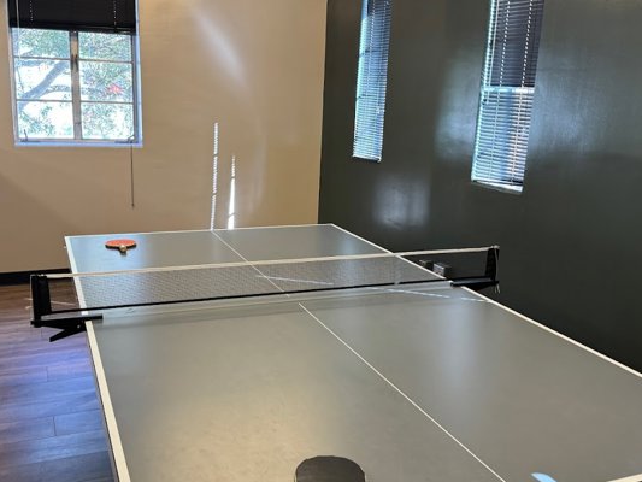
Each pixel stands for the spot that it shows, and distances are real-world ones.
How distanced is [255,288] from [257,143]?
10.7 feet

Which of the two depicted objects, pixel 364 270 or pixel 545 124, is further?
pixel 545 124

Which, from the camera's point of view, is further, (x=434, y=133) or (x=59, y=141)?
(x=59, y=141)

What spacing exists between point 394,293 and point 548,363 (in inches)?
27.8

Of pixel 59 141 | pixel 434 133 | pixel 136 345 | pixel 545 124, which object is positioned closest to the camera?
pixel 136 345

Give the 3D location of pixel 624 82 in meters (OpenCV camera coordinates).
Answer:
(1.29, -0.67, 2.66)

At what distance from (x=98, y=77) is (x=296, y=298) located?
11.3 feet

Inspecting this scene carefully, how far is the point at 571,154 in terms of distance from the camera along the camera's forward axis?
9.68ft

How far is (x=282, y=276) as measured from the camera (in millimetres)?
2481

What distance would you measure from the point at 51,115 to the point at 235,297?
3.41 m

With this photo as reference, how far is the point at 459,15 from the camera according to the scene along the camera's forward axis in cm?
369

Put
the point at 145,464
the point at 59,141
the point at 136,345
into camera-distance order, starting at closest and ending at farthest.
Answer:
the point at 145,464
the point at 136,345
the point at 59,141

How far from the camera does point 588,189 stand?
286 cm

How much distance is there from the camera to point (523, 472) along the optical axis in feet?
3.96

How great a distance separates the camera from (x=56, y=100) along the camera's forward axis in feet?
15.7

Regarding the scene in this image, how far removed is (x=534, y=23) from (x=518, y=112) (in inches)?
17.7

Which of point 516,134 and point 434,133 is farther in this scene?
point 434,133

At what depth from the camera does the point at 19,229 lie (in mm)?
4757

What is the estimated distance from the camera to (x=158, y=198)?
5123mm

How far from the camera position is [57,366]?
3.35 meters

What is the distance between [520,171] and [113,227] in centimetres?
327

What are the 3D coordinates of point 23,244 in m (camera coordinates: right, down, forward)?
(-2.33, 0.02, 4.80)

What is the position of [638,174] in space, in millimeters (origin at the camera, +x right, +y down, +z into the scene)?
(1325, -279, 2611)
